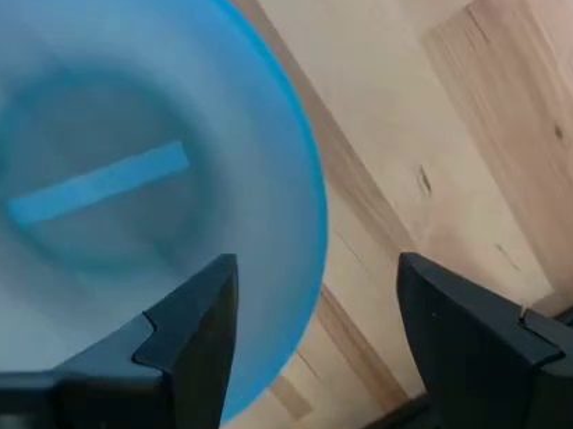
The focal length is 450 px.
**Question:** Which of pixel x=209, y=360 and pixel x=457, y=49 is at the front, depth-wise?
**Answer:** pixel x=209, y=360

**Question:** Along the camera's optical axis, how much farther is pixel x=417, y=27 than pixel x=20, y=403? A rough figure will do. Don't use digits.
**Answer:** one hundred forty-three millimetres

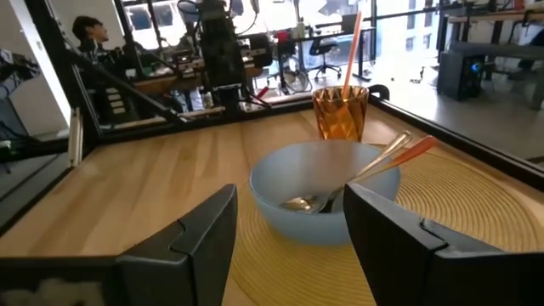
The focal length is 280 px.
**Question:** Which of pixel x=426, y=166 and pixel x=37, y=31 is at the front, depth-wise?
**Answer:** pixel x=426, y=166

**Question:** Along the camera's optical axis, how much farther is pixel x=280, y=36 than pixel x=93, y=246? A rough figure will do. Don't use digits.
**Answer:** three thousand seven hundred eighteen millimetres

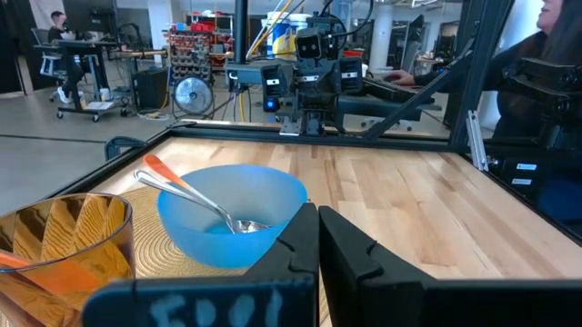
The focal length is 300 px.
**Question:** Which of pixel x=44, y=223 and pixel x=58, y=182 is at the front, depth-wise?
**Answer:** pixel x=44, y=223

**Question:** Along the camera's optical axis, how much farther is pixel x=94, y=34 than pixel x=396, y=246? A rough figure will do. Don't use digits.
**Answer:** two thousand nine hundred thirty-nine millimetres

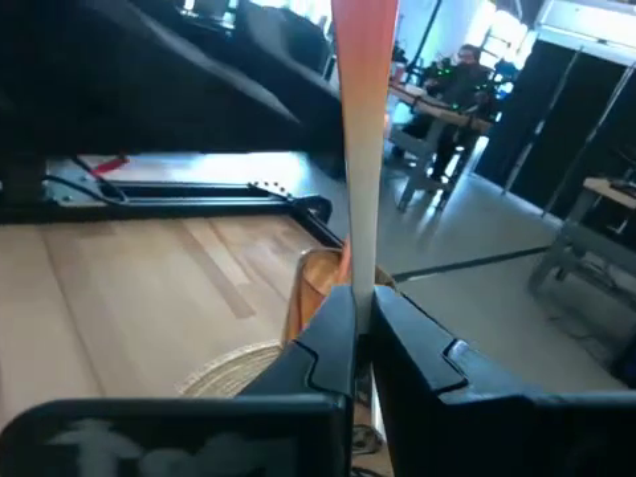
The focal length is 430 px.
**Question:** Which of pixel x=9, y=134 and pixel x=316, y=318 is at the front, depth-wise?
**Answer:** pixel x=316, y=318

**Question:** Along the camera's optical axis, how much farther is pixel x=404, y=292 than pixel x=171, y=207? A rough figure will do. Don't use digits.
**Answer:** one thousand seven hundred fifty-four millimetres

